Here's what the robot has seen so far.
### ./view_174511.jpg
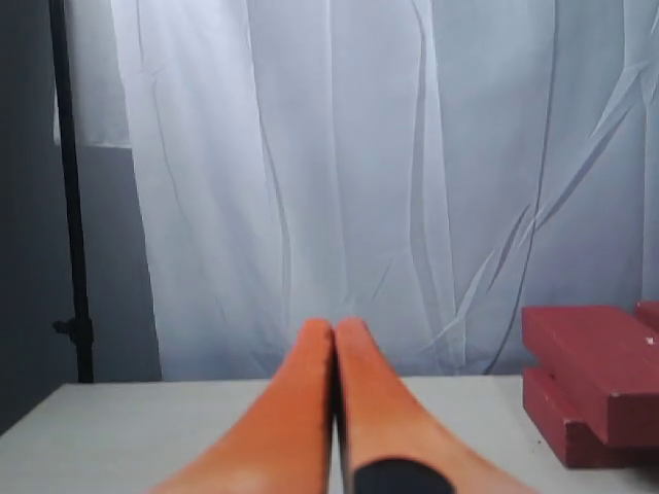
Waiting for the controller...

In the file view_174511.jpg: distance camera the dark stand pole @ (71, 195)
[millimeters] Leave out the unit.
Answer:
737
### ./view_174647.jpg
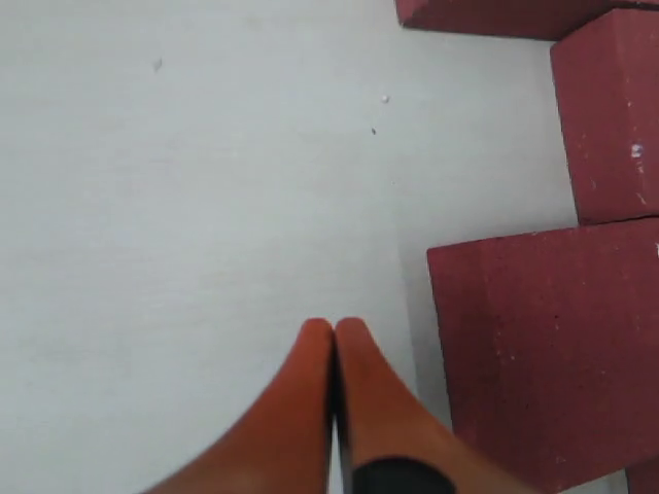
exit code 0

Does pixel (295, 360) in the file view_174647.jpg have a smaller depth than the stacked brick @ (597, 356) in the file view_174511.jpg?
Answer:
Yep
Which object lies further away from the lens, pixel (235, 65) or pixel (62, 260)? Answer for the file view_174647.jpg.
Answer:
pixel (235, 65)
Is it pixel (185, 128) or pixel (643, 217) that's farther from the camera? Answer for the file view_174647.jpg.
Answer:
pixel (643, 217)
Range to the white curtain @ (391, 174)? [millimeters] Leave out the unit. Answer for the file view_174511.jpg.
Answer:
695
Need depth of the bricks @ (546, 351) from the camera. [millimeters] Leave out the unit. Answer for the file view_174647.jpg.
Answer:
240
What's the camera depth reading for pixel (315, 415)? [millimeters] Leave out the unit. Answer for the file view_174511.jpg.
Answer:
77
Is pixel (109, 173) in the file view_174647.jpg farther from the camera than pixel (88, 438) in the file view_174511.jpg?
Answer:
Nope
